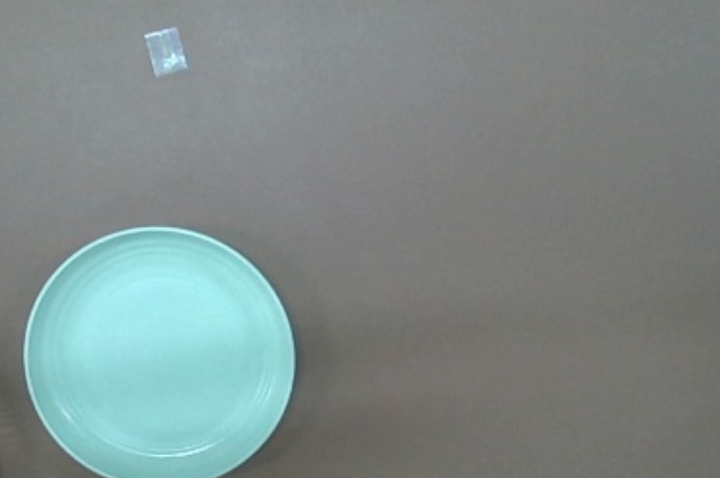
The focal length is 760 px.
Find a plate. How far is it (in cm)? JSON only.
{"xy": [160, 356], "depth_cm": 57.5}
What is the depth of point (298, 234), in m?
0.565
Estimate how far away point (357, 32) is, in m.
0.539
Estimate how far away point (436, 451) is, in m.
0.597
